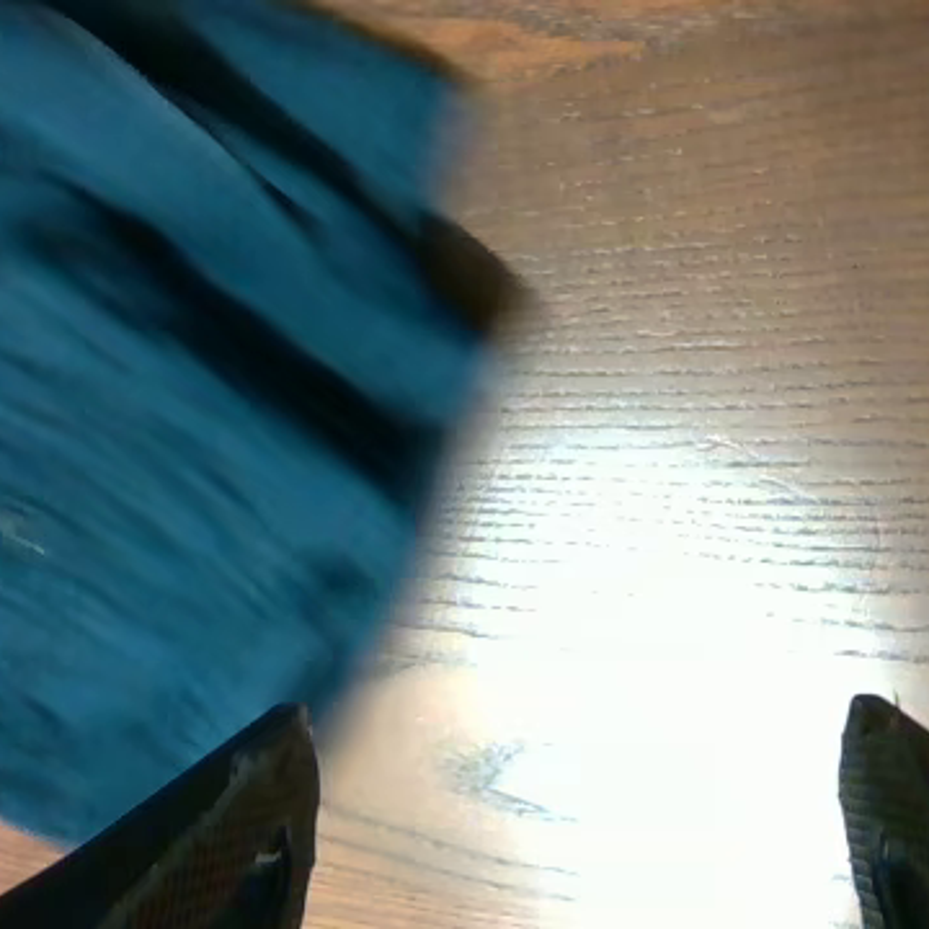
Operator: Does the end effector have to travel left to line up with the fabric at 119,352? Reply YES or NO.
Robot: YES
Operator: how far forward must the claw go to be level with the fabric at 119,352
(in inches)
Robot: Measured along the approach axis, the fingertips are short of the fabric at 119,352 by 7.7 inches.
